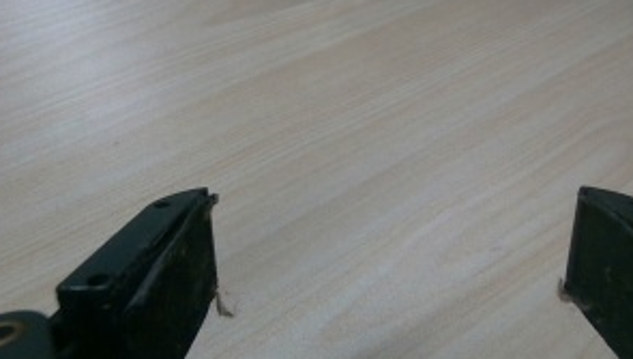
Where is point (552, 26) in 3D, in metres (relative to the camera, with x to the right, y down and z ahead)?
(0.135, -0.087, 0.254)

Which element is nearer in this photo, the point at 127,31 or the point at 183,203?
the point at 183,203

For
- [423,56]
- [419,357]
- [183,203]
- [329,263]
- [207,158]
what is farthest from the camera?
[423,56]

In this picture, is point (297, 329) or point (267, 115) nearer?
point (297, 329)

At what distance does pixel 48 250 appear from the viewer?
0.162 meters

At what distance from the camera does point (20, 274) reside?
0.512 ft

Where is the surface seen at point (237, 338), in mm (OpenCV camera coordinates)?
(-23, 48, 141)

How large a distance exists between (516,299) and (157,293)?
120 millimetres

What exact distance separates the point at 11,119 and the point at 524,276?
8.35 inches

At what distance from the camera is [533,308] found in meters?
0.146

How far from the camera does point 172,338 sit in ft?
0.254

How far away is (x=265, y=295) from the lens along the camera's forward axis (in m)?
0.151

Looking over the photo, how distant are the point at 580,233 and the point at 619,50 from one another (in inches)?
7.96

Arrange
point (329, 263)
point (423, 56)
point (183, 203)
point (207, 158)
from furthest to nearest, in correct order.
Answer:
point (423, 56)
point (207, 158)
point (329, 263)
point (183, 203)

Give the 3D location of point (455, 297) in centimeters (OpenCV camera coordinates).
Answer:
(4.6, 3.9, 14.9)

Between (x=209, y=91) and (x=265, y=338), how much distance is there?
4.70 inches

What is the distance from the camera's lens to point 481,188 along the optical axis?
0.179m

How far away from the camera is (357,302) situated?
0.488 ft

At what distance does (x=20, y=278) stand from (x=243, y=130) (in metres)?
0.093

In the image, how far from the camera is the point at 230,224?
168mm

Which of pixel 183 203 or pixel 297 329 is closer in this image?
pixel 183 203

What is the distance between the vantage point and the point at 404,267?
0.514ft

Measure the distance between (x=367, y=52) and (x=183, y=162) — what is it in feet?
0.357
